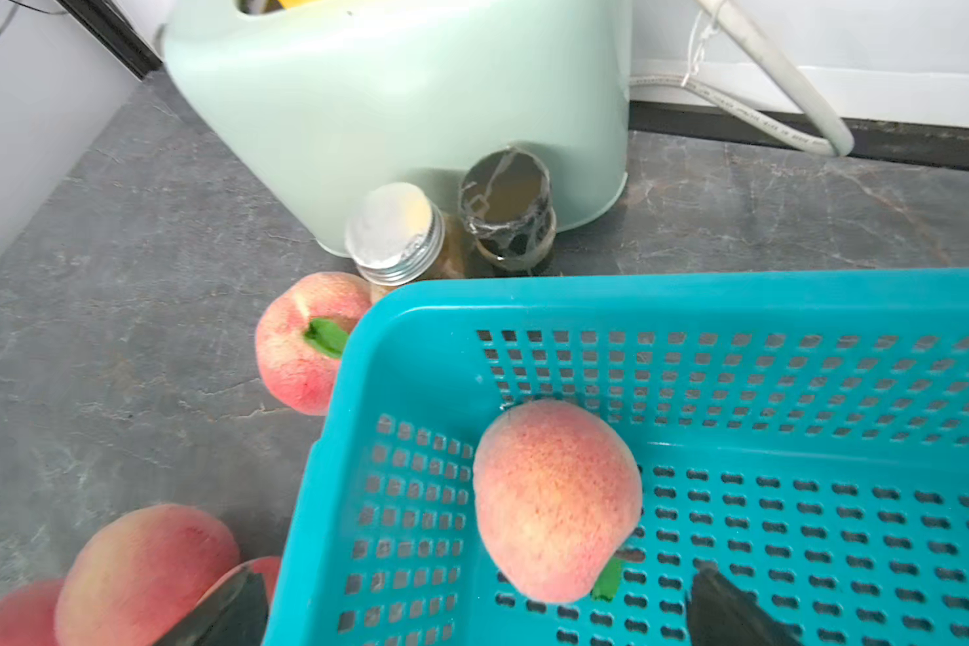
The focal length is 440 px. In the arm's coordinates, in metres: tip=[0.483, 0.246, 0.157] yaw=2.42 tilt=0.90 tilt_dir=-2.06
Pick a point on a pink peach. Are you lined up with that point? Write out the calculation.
Pink peach: pixel (557, 487)
Where the gripper would land, going straight down: (536, 522)
Error right in the image ≈ 0.009 m
Error up in the image ≈ 0.012 m
Image right, in the arm's axes = (cos(yaw), sin(yaw)) = (cos(2.42), sin(2.42)) = (-0.751, 0.661)
Image up, in the arm's axes = (-sin(yaw), cos(yaw)) = (-0.661, -0.751)
Move = error right × image right + error up × image up = 0.009 × (-0.751, 0.661) + 0.012 × (-0.661, -0.751) = (-0.015, -0.003) m
Goal = tip + move = (0.483, 0.246) + (-0.015, -0.003) = (0.468, 0.243) m
Distance to move = √((-0.015)² + (-0.003)²) = 0.015 m
Lined up (within 0.02 m)? 0.015 < 0.02, so yes
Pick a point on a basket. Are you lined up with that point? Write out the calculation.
Basket: pixel (867, 428)
Where the gripper would land, going straight down: (536, 522)
Error right in the image ≈ 0.135 m
Error up in the image ≈ 0.035 m
Image right, in the arm's axes = (cos(yaw), sin(yaw)) = (cos(2.42), sin(2.42)) = (-0.751, 0.661)
Image up, in the arm's axes = (-sin(yaw), cos(yaw)) = (-0.661, -0.751)
Move = error right × image right + error up × image up = 0.135 × (-0.751, 0.661) + 0.035 × (-0.661, -0.751) = (-0.125, 0.063) m
Goal = tip + move = (0.483, 0.246) + (-0.125, 0.063) = (0.358, 0.309) m
Distance to move = √((-0.125)² + 0.063²) = 0.140 m
Lined up (within 0.02 m)? 0.140 ≥ 0.02, so no
